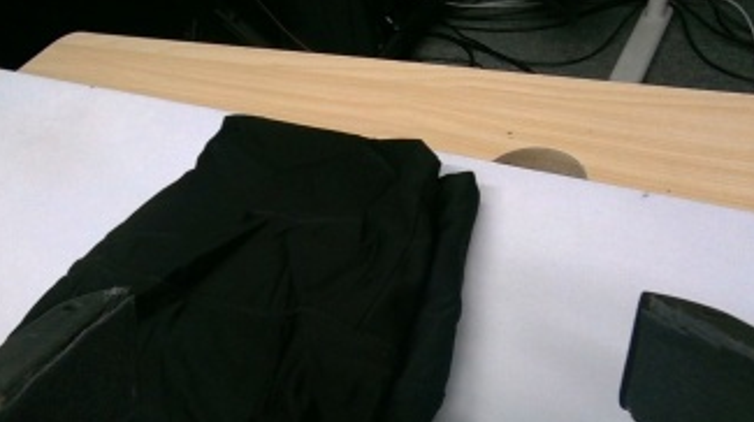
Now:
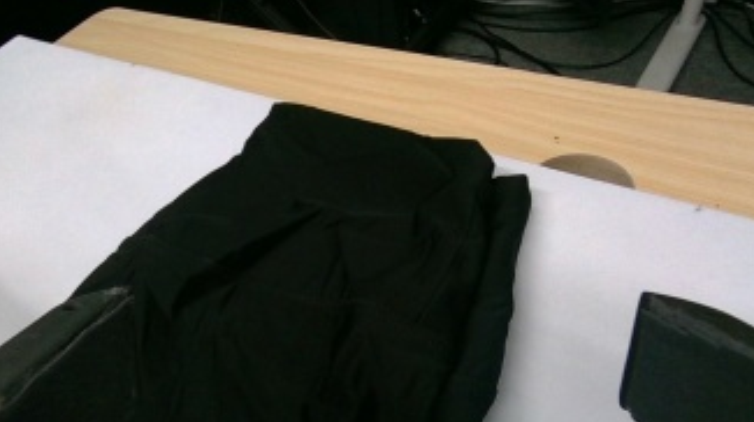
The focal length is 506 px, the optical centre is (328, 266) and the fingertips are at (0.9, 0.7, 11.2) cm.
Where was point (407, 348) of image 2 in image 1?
[350, 356]
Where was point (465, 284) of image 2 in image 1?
[410, 286]
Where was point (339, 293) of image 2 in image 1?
[285, 303]
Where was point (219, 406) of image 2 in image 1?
out of view
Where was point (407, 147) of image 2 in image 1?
[354, 151]
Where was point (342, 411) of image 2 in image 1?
out of view
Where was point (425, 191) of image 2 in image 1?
[371, 194]
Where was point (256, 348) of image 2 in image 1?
[204, 365]
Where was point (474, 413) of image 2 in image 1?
[420, 419]
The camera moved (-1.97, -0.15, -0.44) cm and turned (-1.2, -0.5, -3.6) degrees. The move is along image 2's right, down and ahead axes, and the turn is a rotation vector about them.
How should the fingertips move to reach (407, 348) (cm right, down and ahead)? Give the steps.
Match in image 1: (350, 356)
Lens distortion: small
Corrected for the turn = (350, 356) rotated by (1.2, 0.5, 3.6) degrees = (349, 346)
Disparity in x = 349 - 407 = -58 px
Pixels from centre = 349 - 328 = 21 px
Depth = (focal length * move right - pixels from centre * move ahead) / disparity = (506 * (-1.97) - 21 * (-0.44)) / (-58) = (-996.82 - (-9.24)) / (-58) = -987.58 / (-58) = 17.0 cm
Right of the camera = (x - centre x) * depth / focal length = (407 - 328) * 17.0 / 506 = 2.7 cm
Down from the camera = (y - centre y) * depth / focal length = (348 - 266) * 17.0 / 506 = 2.8 cm
Offset = (right, down, depth) - fingertips = (2.7, 2.8, 17.0) - (0.9, 0.7, 11.2) = (1.8, 2.1, 5.8) cm
Between the fingers? no
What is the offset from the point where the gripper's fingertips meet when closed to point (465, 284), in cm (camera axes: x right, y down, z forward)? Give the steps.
Match in image 1: (410, 286)
Lens distortion: small
Corrected for the turn = (410, 286) rotated by (1.2, 0.5, 3.6) degrees = (413, 281)
Disparity in x = 413 - 465 = -52 px
Pixels from centre = 413 - 328 = 85 px
Depth = (focal length * move right - pixels from centre * move ahead) / disparity = (506 * (-1.97) - 85 * (-0.44)) / (-52) = (-996.82 - (-37.4)) / (-52) = -959.42 / (-52) = 18.5 cm
Right of the camera = (x - centre x) * depth / focal length = (465 - 328) * 18.5 / 506 = 5.0 cm
Down from the camera = (y - centre y) * depth / focal length = (284 - 266) * 18.5 / 506 = 0.7 cm
Offset = (right, down, depth) - fingertips = (5.0, 0.7, 18.5) - (0.9, 0.7, 11.2) = (4.1, 0.0, 7.3) cm
Between the fingers? no
